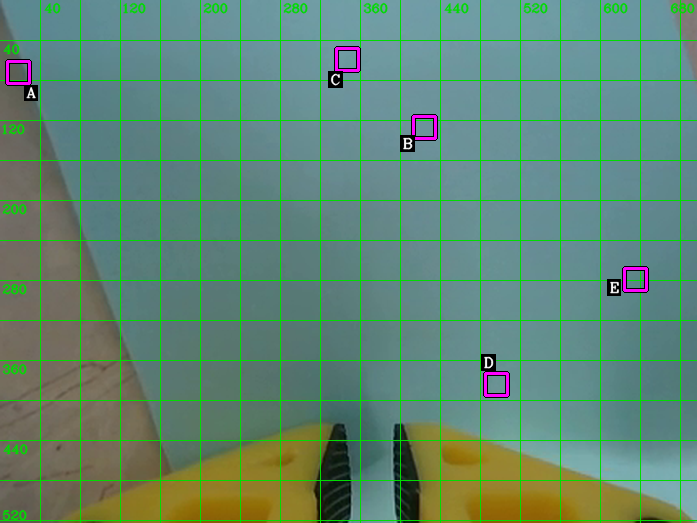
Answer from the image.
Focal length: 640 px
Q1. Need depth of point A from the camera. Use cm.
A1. Its depth is about 6.4 cm.

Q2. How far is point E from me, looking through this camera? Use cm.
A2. I'd estimate 13.1 cm.

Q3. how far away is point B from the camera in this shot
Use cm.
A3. Estimated at 9.3 cm.

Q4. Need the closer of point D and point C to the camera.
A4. Point C is closer.

